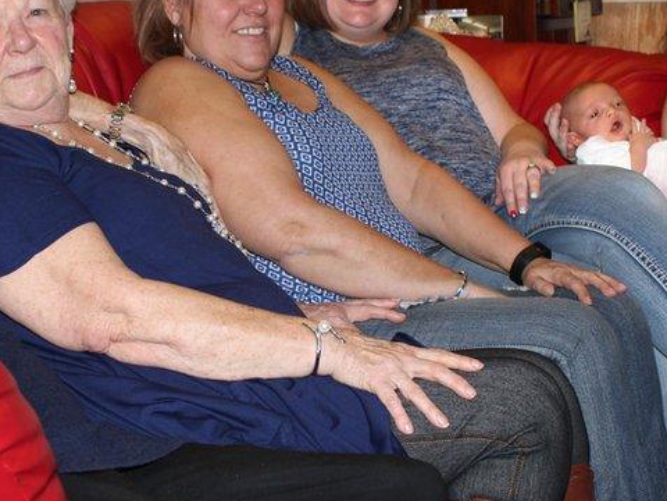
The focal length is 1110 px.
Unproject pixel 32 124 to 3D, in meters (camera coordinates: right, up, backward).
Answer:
(-0.43, 0.18, -1.58)

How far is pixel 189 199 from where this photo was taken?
5.16 ft

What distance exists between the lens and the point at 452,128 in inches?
89.4

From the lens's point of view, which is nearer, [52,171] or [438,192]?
[52,171]

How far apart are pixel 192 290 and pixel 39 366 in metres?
0.20

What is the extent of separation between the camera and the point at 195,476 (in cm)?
118

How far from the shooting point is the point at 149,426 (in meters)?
1.26

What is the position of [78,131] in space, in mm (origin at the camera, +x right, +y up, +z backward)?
(-375, 175, -1621)

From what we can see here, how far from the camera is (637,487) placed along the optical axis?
1554 mm

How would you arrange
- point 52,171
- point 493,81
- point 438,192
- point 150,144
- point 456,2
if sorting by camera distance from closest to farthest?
point 52,171 → point 150,144 → point 438,192 → point 493,81 → point 456,2

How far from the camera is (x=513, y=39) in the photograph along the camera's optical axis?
3.90 m

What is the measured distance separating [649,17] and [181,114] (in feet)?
9.56

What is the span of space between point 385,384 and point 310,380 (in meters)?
0.09

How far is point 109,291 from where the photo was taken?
1250 millimetres

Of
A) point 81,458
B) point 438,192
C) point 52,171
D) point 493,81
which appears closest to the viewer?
point 81,458

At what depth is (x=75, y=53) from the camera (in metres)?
2.00

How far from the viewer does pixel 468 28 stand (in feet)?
11.3

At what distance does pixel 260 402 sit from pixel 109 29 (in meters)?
1.05

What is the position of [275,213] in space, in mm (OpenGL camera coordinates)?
(-89, 57, -1710)

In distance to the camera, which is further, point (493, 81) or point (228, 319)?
point (493, 81)

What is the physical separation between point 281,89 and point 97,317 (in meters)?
0.84

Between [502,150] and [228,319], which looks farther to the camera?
[502,150]

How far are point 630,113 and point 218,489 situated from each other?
56.6 inches
